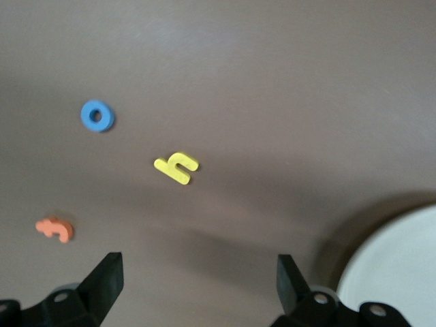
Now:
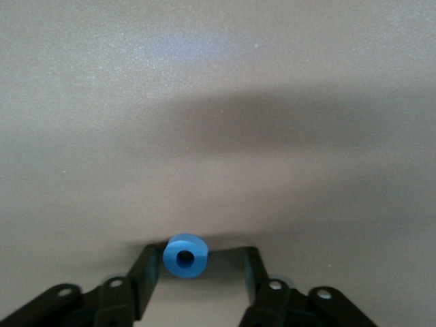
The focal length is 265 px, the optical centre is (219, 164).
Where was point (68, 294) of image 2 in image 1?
on the gripper
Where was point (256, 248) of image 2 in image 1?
on the gripper
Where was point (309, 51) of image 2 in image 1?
[217, 23]
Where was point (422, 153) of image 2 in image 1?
[260, 113]
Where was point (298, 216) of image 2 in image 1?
[176, 121]
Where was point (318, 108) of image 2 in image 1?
[211, 58]
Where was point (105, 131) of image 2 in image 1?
[82, 14]
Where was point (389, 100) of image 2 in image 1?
[251, 72]
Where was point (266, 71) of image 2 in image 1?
[190, 23]
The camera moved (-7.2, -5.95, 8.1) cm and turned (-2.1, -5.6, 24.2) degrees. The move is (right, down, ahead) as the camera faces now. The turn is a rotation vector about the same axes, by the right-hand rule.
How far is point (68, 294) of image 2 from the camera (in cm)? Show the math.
In image 1: it moves with the camera, so can't triangulate
Depth by eye ≈ 10.5 cm
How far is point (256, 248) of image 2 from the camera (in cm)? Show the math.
In image 1: it moves with the camera, so can't triangulate
Depth by eye ≈ 15.0 cm
